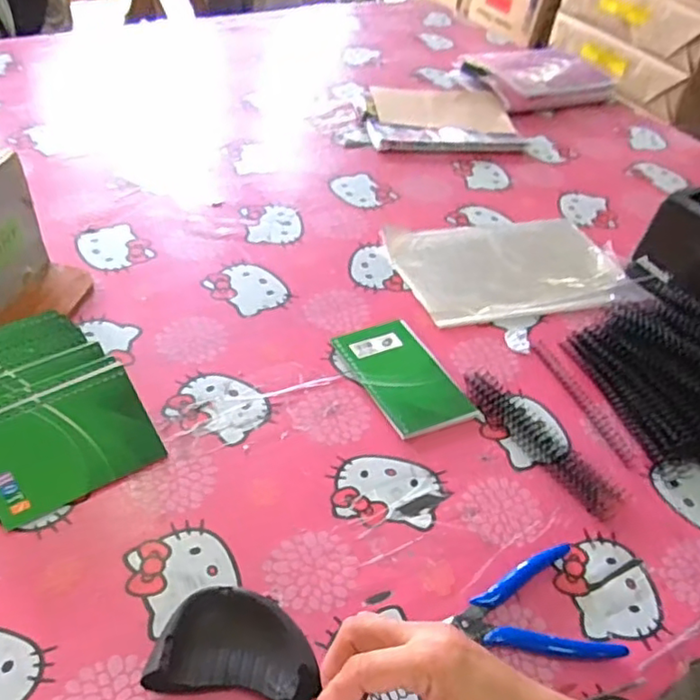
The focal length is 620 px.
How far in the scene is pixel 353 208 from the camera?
800 millimetres

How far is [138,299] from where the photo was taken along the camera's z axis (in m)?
0.613

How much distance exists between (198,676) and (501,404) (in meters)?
0.353

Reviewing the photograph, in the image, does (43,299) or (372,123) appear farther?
(372,123)

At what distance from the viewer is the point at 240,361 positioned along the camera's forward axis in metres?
0.569

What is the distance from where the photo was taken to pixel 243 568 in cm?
41.4

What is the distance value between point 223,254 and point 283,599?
0.404m

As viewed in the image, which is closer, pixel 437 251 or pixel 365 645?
pixel 365 645

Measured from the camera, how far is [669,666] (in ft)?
1.373

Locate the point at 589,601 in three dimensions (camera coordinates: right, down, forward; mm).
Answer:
(172, 183, 443)

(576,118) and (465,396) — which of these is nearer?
(465,396)

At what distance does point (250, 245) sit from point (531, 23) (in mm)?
2158

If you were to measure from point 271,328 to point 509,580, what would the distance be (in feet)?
1.041

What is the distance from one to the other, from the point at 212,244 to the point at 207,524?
0.359m

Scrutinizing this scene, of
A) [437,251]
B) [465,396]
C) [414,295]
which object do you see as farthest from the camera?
[437,251]

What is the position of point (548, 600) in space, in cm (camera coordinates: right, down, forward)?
(14.3, 18.2, 43.9)

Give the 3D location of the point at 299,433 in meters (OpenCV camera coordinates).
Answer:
(-0.044, 0.072, 0.516)

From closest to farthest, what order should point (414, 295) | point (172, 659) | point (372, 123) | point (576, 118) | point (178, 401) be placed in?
point (172, 659) < point (178, 401) < point (414, 295) < point (372, 123) < point (576, 118)

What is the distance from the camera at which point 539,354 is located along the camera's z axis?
0.635 m

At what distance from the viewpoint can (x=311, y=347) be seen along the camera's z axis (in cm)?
59.8

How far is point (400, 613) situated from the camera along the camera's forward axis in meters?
0.410

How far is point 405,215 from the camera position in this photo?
0.806m

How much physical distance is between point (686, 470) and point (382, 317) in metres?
0.302
